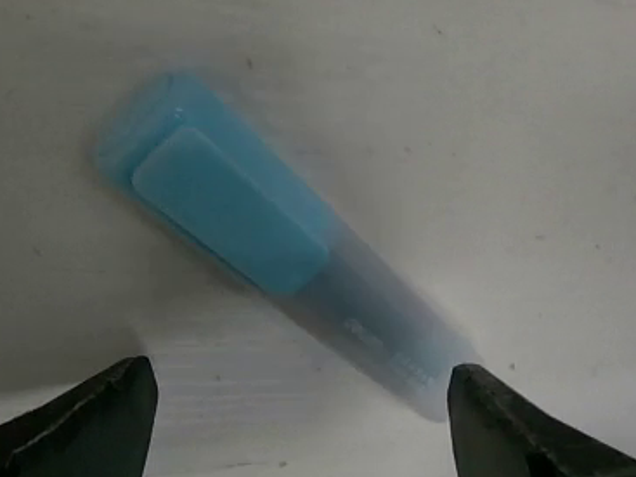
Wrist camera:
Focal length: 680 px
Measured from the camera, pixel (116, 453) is 12.1 centimetres away.
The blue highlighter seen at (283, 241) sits 12.9 centimetres from the camera.
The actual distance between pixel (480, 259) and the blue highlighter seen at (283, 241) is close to 6.5 centimetres.
